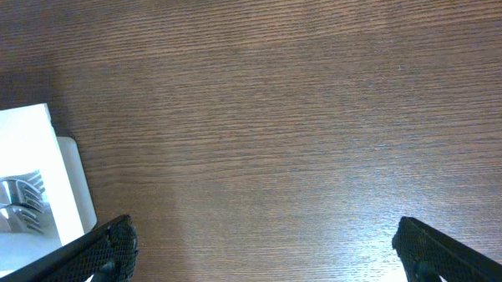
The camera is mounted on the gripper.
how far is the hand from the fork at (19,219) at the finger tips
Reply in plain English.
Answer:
Roughly 25.6 cm.
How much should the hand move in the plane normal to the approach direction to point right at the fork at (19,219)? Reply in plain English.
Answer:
Move 21.2 cm left and 9.5 cm down.
